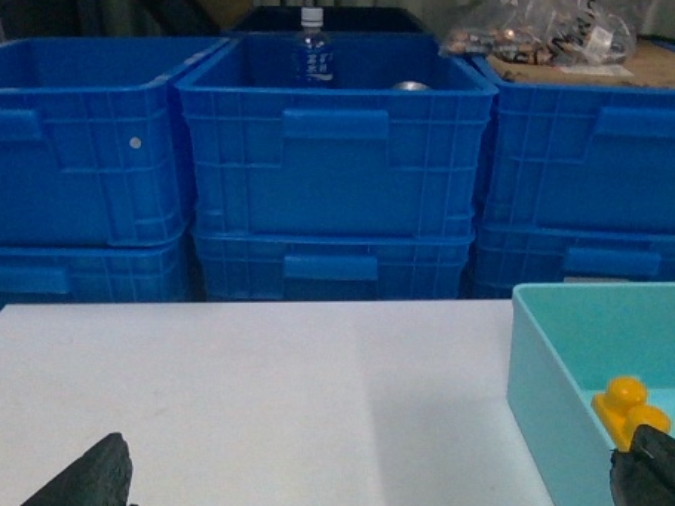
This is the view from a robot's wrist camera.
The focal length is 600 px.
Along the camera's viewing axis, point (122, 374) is 0.517 m out.
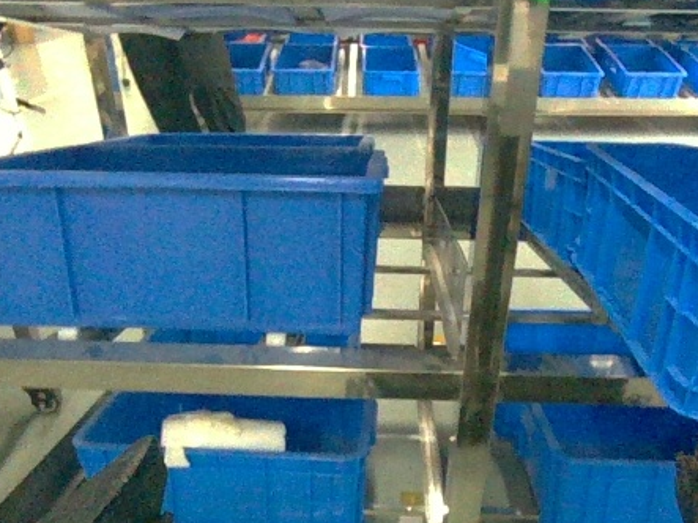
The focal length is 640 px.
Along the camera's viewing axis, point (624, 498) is 0.864 m out.
